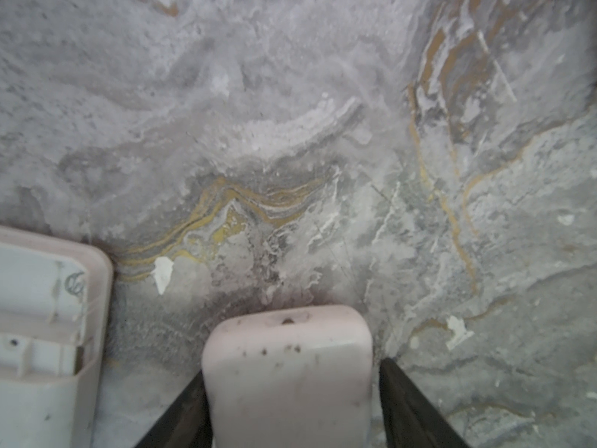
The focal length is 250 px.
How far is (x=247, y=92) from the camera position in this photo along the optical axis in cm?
8.3

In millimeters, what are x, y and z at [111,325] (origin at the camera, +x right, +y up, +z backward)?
(-68, -34, -90)

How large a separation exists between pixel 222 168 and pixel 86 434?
10.3 centimetres

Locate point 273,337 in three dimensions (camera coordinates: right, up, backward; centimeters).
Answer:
(-0.7, -3.1, -7.3)

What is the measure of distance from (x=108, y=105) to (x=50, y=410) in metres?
0.091

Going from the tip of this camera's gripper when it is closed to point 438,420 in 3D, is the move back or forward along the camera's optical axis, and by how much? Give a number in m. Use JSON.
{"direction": "back", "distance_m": 0.029}

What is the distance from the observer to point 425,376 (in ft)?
0.346

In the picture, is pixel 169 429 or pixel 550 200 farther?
pixel 550 200

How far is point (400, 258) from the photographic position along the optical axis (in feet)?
0.317

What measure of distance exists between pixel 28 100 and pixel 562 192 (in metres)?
0.189

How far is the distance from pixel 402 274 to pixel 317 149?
0.183 feet

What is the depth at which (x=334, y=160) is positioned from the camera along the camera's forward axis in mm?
89

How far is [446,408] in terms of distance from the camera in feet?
0.358

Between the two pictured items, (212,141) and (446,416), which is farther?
(446,416)

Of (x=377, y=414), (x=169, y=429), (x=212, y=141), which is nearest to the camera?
(x=169, y=429)

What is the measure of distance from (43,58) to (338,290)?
0.117 metres

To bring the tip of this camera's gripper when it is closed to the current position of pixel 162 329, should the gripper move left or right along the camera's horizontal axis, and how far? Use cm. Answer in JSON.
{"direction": "left", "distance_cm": 4.9}

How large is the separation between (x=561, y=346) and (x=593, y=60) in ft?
0.354

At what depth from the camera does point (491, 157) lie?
0.094 metres

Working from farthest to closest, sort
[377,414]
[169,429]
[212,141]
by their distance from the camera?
[377,414] → [212,141] → [169,429]

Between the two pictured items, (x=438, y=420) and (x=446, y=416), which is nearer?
(x=438, y=420)

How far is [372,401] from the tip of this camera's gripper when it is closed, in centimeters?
3.9

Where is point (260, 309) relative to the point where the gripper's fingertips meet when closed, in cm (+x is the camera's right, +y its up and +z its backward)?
(-1.3, 2.3, -0.2)

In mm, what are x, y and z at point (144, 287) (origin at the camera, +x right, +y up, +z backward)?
(-55, -21, -89)

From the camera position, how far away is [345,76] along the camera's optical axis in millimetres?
85

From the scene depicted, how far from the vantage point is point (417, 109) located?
0.089m

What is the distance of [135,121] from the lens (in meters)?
0.081
